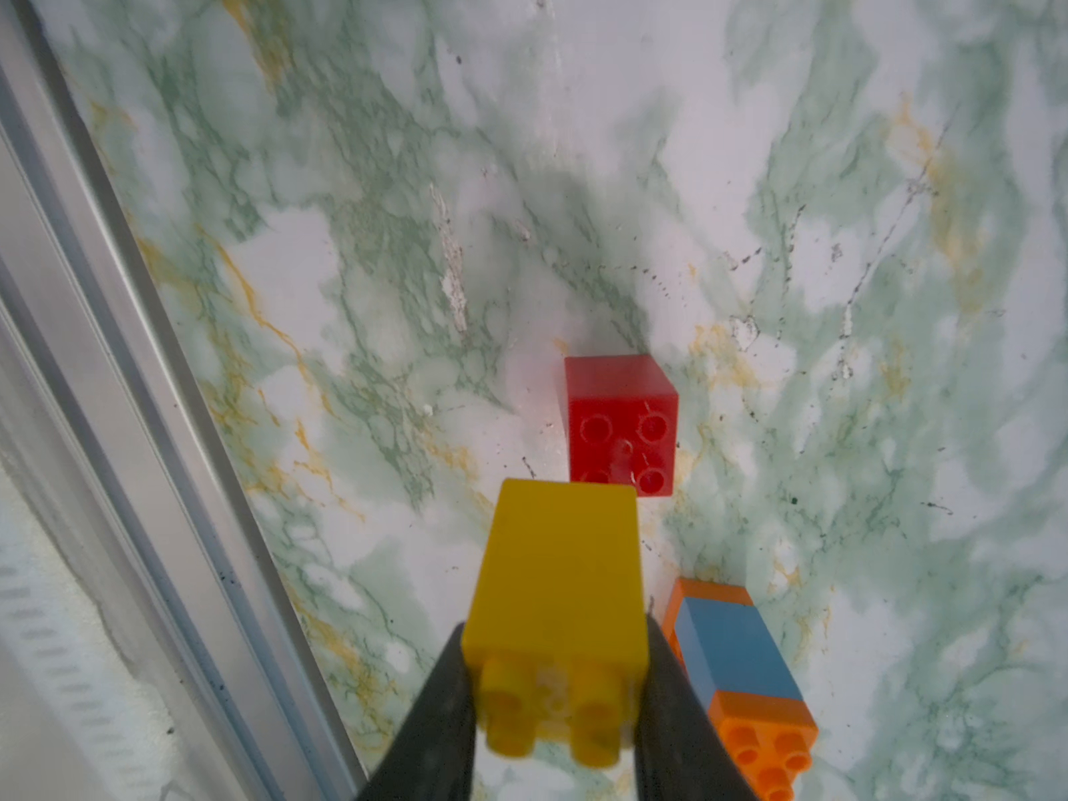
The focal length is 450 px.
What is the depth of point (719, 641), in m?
0.169
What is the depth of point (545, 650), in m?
0.074
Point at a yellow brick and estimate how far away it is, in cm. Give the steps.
Position in the image: (557, 635)
Opposite edges: (468, 618), (646, 628)
Apparent span = sqrt((646 - 468)^2 + (628 - 618)^2) = 178 px
Actual span: about 3.1 cm
Depth = focal length * actual span / apparent span = 450 * 3.1 / 178 = 7.8 cm
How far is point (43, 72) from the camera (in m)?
0.134
